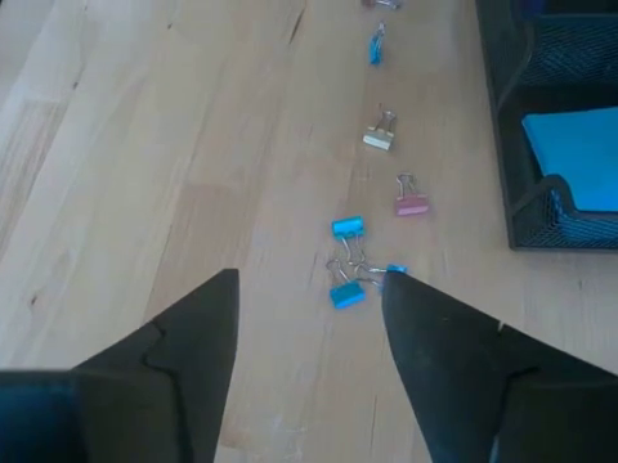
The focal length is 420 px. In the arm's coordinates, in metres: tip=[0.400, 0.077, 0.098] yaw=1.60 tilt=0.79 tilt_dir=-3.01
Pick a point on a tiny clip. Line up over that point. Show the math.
Tiny clip: pixel (411, 201)
Spot straight below the gripper: (313, 359)
Gap right in the image ≈ 0.055 m
Gap up in the image ≈ 0.081 m
Image right, in the arm's axes = (cos(yaw), sin(yaw)) = (cos(1.60), sin(1.60)) = (-0.029, 1.000)
Image up, in the arm's axes = (-sin(yaw), cos(yaw)) = (-1.000, -0.029)
Move = gap right * image right + gap up * image up = 0.055 * (-0.029, 1.000) + 0.081 * (-1.000, -0.029) = (-0.083, 0.053) m
Target = tip + move = (0.400, 0.077) + (-0.083, 0.053) = (0.317, 0.130) m
Distance to move = sqrt((-0.083)^2 + 0.053^2) = 0.098 m
Lined up to begin with (within 0.02 m)? 0.098 >= 0.02, so no
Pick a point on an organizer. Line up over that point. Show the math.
Organizer: pixel (583, 55)
Spot straight below the gripper: (313, 359)
Gap right in the image ≈ 0.147 m
Gap up in the image ≈ 0.147 m
Image right, in the arm's axes = (cos(yaw), sin(yaw)) = (cos(1.60), sin(1.60)) = (-0.029, 1.000)
Image up, in the arm's axes = (-sin(yaw), cos(yaw)) = (-1.000, -0.029)
Move = gap right * image right + gap up * image up = 0.147 * (-0.029, 1.000) + 0.147 * (-1.000, -0.029) = (-0.151, 0.143) m
Target = tip + move = (0.400, 0.077) + (-0.151, 0.143) = (0.249, 0.220) m
Distance to move = sqrt((-0.151)^2 + 0.143^2) = 0.208 m
Lined up to begin with (within 0.02 m)? 0.208 >= 0.02, so no
